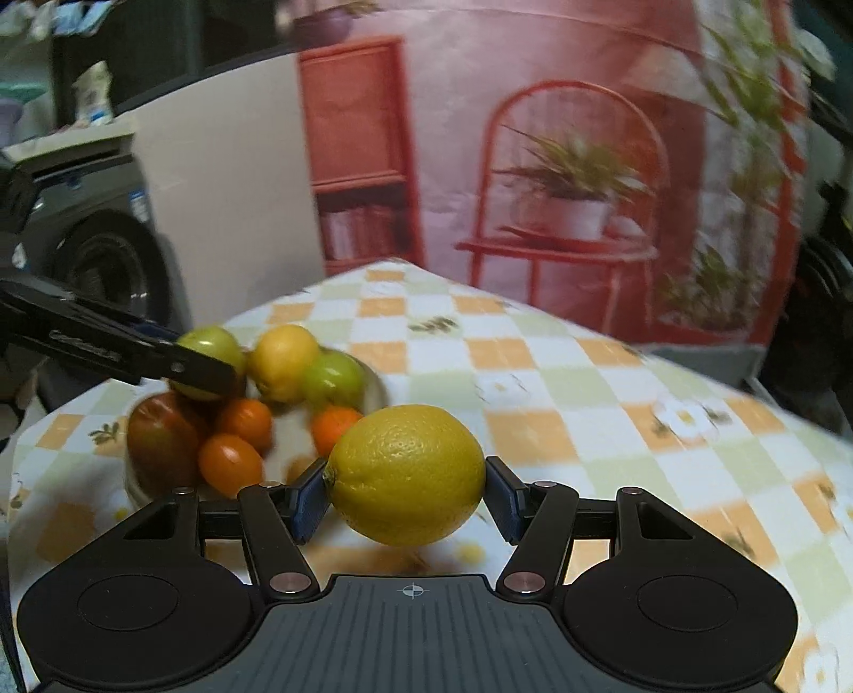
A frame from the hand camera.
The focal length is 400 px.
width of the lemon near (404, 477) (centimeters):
4.9
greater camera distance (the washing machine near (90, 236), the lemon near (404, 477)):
washing machine
